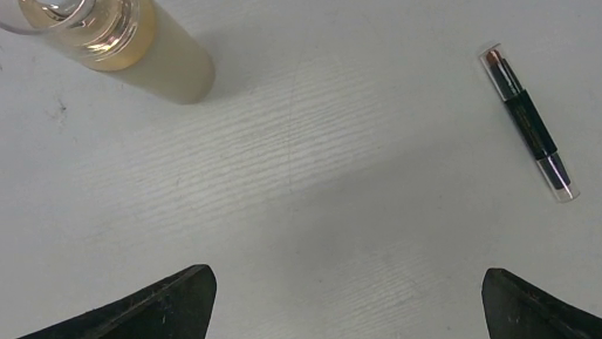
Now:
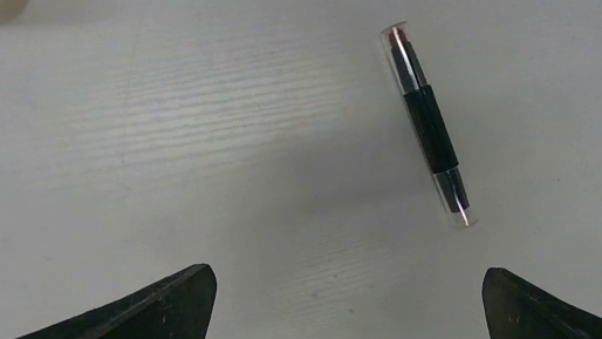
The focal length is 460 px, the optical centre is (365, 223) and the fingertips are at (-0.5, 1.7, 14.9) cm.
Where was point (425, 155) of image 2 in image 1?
[528, 146]
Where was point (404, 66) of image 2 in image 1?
[503, 78]
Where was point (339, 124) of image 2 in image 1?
[453, 133]
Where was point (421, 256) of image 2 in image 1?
[535, 230]
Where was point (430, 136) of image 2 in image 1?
[530, 130]
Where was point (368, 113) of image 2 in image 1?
[476, 120]
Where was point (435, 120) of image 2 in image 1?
[532, 117]
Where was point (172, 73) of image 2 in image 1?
[321, 115]
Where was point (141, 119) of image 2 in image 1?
[301, 154]
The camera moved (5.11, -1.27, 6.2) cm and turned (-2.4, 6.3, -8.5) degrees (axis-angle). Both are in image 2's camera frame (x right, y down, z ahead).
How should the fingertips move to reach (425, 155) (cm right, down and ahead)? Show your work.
Same point in image 1: (528, 146)
Lens distortion: small
Without the rotation = (528, 146) rotated by (2.4, -6.3, 8.5) degrees = (485, 150)
Parallax in x = 485 - 425 = 60 px
Pixels from centre = 485 - 365 = 120 px
Depth = (focal length · move right - pixels from centre · move ahead) / parallax = (460 · 5.11 - 120 · 6.2) / 60 = (2350.6 - 744) / 60 = 1606.6 / 60 = 26.8 cm
Right of the camera = (x - centre x) · depth / focal length = (425 - 365) · 26.8 / 460 = 3.5 cm
Down from the camera = (y - centre y) · depth / focal length = (155 - 223) · 26.8 / 460 = -4.0 cm
From the fingertips = (right, down, depth) - fingertips = (3.5, -4.0, 26.8) - (-0.5, 1.7, 14.9) = (4.0, -5.7, 11.9) cm
Would closing now pinch that exact spot? no
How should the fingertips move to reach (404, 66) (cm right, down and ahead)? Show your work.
Same point in image 1: (503, 78)
Lens distortion: small
Without the rotation = (503, 78) rotated by (2.4, -6.3, 8.5) degrees = (472, 79)
Parallax in x = 472 - 404 = 68 px
Pixels from centre = 472 - 365 = 107 px
Depth = (focal length · move right - pixels from centre · move ahead) / parallax = (460 · 5.11 - 107 · 6.2) / 68 = (2350.6 - 663.4) / 68 = 1687.2 / 68 = 24.8 cm
Right of the camera = (x - centre x) · depth / focal length = (404 - 365) · 24.8 / 460 = 2.1 cm
Down from the camera = (y - centre y) · depth / focal length = (66 - 223) · 24.8 / 460 = -8.5 cm
From the fingertips = (right, down, depth) - fingertips = (2.1, -8.5, 24.8) - (-0.5, 1.7, 14.9) = (2.6, -10.2, 9.9) cm
Would closing now pinch that exact spot? no
